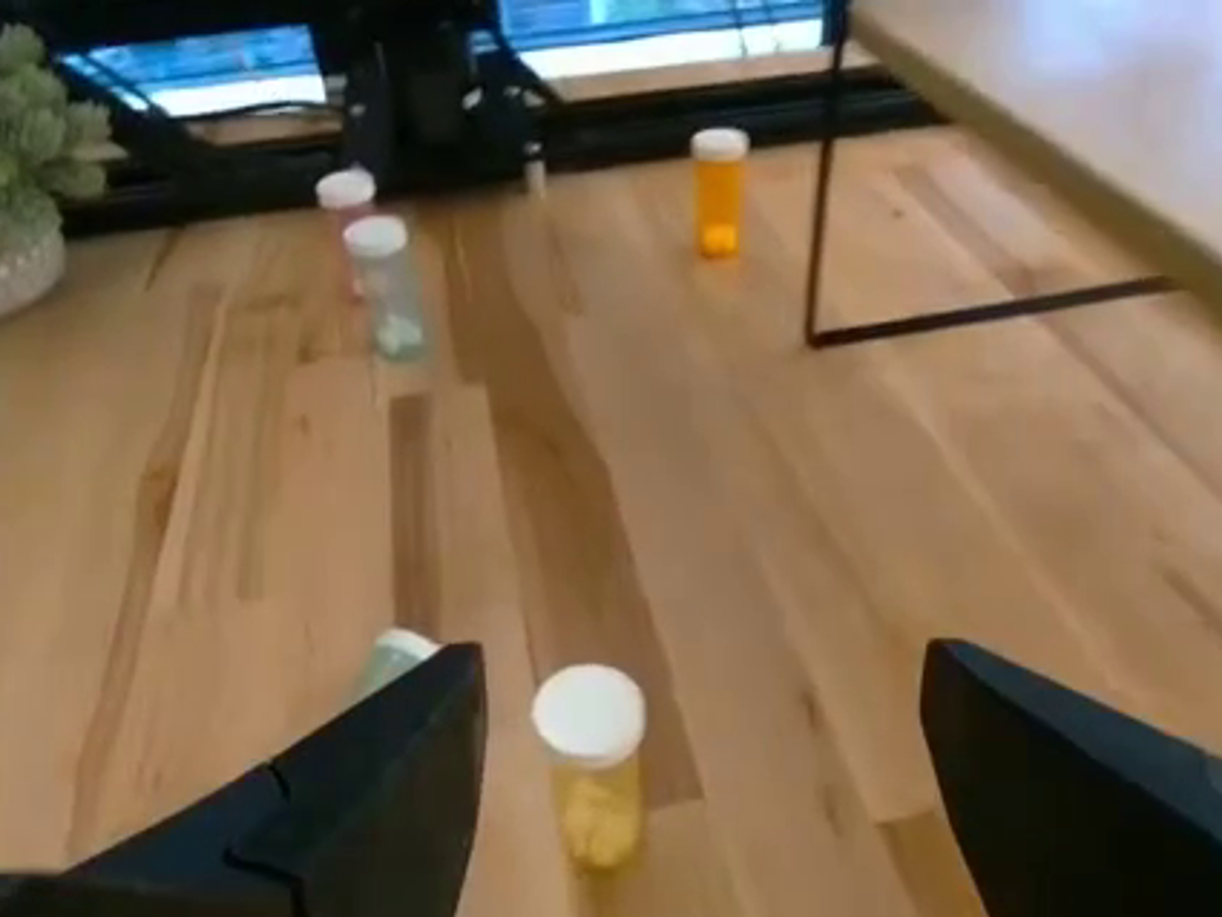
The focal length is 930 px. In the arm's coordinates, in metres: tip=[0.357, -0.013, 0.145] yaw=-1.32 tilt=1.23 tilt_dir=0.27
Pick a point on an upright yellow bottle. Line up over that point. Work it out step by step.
Upright yellow bottle: at (587, 757)
Going straight down, the gripper lands: below the picture
Error right in the picture ≈ -0.026 m
Error up in the picture ≈ 0.057 m
Picture right, in the arm's axes = (cos(yaw), sin(yaw)) = (cos(-1.32), sin(-1.32)) = (0.248, -0.969)
Picture up, in the arm's axes = (-sin(yaw), cos(yaw)) = (0.969, 0.248)
Move = error right * picture right + error up * picture up = -0.026 * (0.248, -0.969) + 0.057 * (0.969, 0.248) = (0.049, 0.039) m
Target = tip + move = (0.357, -0.013) + (0.049, 0.039) = (0.406, 0.026) m
Distance to move = sqrt(0.049^2 + 0.039^2) = 0.063 m
Lined up before the move (within 0.02 m)? 0.063 >= 0.02, so no
